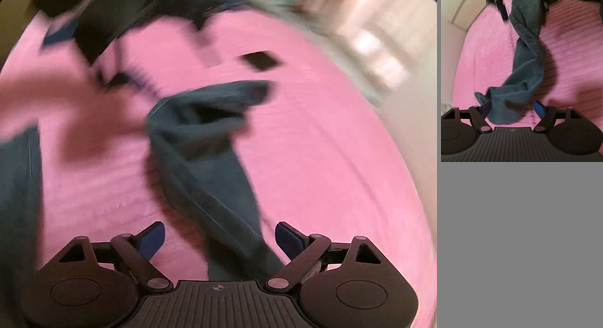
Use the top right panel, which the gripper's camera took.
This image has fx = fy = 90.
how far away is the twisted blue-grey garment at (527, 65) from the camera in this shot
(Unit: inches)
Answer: Relative to the camera, the twisted blue-grey garment at (527, 65) sits at a depth of 6.8 in.
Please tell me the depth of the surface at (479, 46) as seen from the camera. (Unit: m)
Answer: The z-distance from the camera to the surface at (479, 46) is 0.501 m.
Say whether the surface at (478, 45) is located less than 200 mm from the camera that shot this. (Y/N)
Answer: N
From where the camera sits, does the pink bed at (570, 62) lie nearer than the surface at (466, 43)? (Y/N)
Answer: Y
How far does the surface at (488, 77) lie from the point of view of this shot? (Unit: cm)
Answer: The distance from the camera to the surface at (488, 77) is 34.9 cm.
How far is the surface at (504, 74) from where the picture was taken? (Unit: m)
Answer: The estimated depth of the surface at (504, 74) from the camera is 0.286 m.
